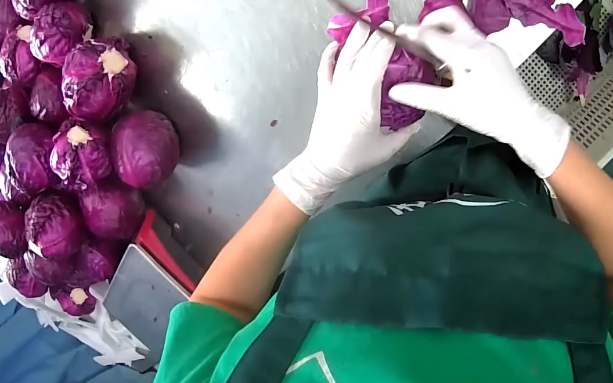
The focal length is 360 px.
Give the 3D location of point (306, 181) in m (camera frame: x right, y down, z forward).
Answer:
(0.000, -0.009, 0.342)

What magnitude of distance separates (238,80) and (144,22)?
0.18 metres

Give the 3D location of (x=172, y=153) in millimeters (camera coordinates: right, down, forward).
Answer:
(-192, -51, 487)

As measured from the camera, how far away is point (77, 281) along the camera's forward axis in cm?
62.6

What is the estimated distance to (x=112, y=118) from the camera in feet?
1.53

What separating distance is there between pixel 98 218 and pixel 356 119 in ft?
1.43

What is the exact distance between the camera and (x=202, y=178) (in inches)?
21.71

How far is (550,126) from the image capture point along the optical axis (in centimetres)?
24.9

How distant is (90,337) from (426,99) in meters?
1.03

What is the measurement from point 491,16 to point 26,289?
0.92 meters

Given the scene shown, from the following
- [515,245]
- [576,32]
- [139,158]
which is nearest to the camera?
[515,245]

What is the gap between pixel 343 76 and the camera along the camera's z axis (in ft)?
1.03

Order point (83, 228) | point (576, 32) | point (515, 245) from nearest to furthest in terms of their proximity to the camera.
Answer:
1. point (515, 245)
2. point (576, 32)
3. point (83, 228)

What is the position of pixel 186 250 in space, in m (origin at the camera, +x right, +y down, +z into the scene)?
(-0.199, 0.101, 0.571)

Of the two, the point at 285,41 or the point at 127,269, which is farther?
the point at 127,269

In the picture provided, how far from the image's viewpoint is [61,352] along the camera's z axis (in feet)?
2.51

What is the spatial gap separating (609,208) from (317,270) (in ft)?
0.81

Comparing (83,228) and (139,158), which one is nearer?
(139,158)

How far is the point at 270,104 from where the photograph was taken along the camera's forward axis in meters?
0.46

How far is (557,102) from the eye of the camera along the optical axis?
74.0 centimetres

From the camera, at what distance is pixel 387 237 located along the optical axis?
24.5 centimetres

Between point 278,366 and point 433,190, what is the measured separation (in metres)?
0.25

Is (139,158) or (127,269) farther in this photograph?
(127,269)
